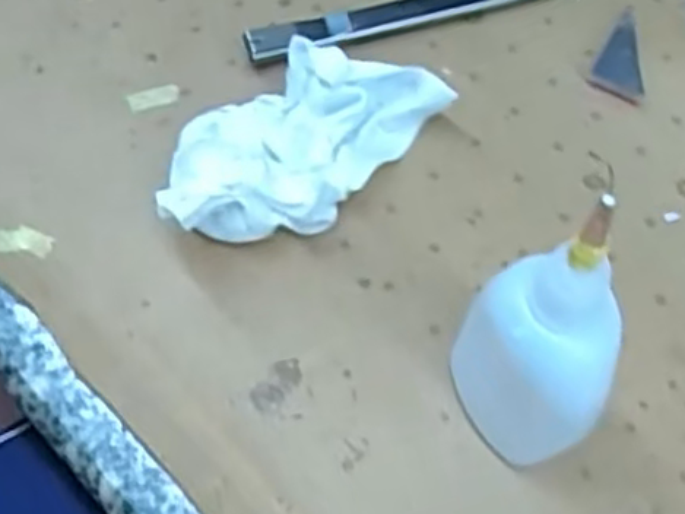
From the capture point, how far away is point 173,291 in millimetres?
289

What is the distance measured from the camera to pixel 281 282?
0.292 metres

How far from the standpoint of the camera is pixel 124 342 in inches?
11.09

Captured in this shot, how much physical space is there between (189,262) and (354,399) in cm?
6.7

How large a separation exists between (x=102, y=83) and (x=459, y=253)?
137mm

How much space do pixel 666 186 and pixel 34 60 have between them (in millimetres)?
221

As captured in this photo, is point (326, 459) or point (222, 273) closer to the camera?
point (326, 459)

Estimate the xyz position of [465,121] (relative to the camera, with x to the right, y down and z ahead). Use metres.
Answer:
(0.042, -0.046, 0.320)

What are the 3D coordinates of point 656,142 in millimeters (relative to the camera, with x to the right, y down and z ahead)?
(108, -39, 322)

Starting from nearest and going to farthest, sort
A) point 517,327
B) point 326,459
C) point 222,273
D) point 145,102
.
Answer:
1. point 517,327
2. point 326,459
3. point 222,273
4. point 145,102

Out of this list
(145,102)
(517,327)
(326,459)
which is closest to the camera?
(517,327)

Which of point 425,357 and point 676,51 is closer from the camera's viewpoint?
point 425,357

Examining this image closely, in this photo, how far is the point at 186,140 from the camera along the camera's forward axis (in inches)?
11.51

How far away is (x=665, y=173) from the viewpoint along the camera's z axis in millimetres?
316

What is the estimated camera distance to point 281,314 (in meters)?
0.286

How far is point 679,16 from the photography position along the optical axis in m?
0.351

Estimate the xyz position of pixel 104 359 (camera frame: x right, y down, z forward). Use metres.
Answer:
(-0.069, 0.030, 0.280)

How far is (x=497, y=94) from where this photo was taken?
0.330 m

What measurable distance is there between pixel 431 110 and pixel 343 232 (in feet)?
0.175

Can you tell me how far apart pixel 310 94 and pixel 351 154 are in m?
0.024

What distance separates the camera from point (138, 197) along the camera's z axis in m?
0.303

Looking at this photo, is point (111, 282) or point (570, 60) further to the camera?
point (570, 60)

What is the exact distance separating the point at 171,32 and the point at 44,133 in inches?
2.32
